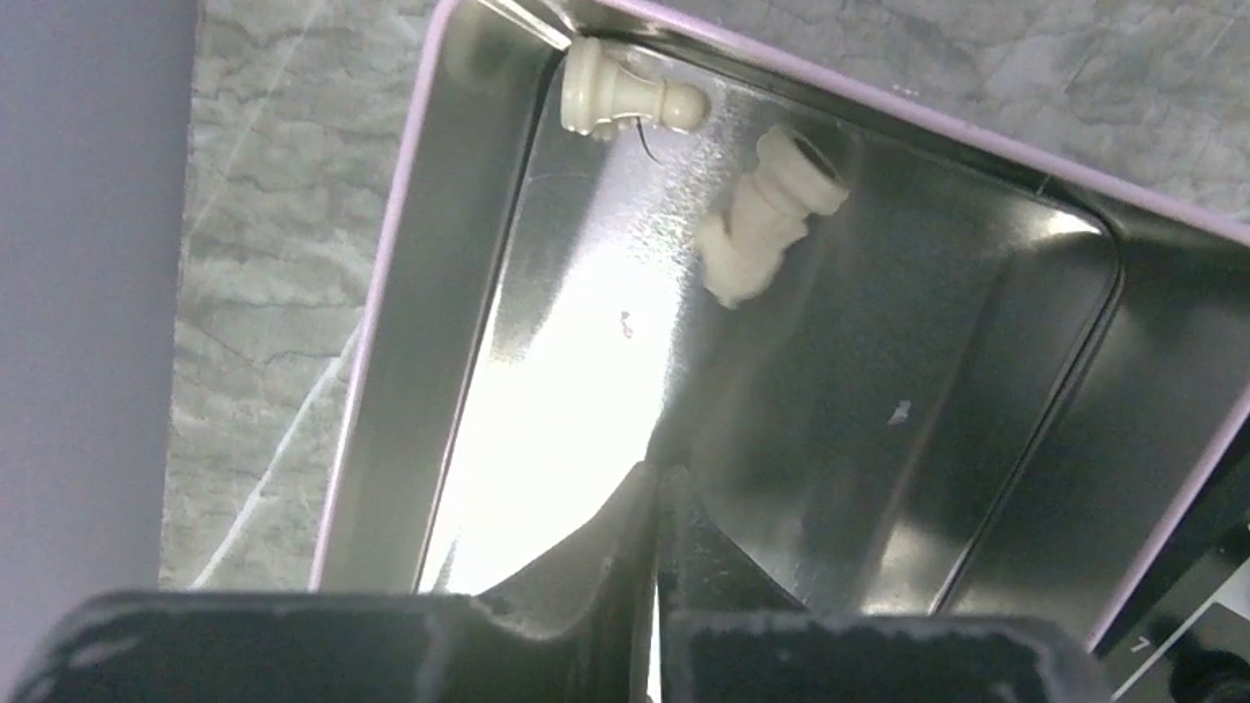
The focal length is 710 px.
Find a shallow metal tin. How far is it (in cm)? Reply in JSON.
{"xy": [946, 422], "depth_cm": 14.3}
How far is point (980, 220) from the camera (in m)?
0.131
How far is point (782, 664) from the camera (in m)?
0.033
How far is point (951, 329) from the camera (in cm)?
13.8
